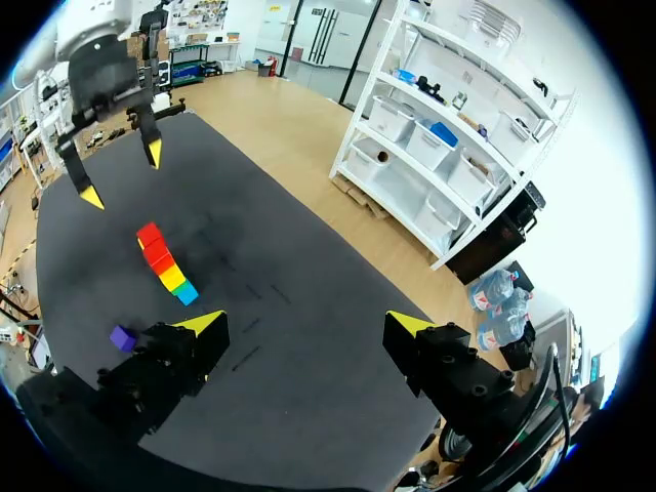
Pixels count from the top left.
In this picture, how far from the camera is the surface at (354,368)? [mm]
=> Around 310 mm.
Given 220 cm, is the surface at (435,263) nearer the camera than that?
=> Yes
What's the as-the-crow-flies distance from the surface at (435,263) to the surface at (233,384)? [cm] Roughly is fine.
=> That's roughly 155 cm.
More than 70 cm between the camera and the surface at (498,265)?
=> Yes
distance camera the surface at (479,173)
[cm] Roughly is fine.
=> Roughly 93 cm from the viewpoint.
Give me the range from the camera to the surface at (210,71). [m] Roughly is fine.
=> Its depth is about 2.43 m.
